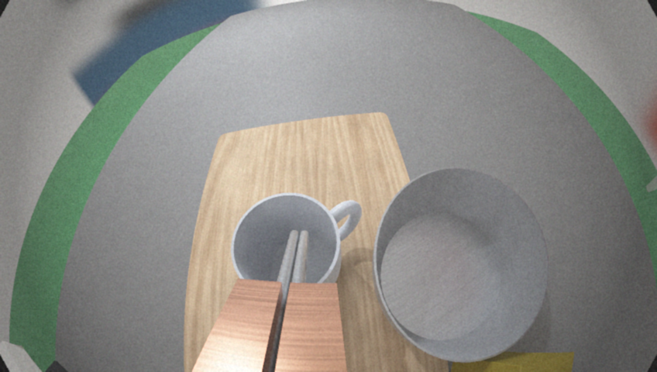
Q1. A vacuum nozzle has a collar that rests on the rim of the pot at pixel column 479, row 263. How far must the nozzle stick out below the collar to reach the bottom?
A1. 5.8 centimetres

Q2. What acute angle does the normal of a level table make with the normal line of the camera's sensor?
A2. 34 degrees

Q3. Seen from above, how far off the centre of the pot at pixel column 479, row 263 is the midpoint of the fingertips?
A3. 11.4 centimetres

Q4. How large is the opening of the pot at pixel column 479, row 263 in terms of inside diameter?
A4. 14.1 centimetres

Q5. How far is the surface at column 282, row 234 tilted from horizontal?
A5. 84 degrees

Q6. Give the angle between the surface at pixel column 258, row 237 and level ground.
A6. 88 degrees

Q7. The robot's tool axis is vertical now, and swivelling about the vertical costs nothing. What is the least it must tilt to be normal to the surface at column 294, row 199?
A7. 89 degrees

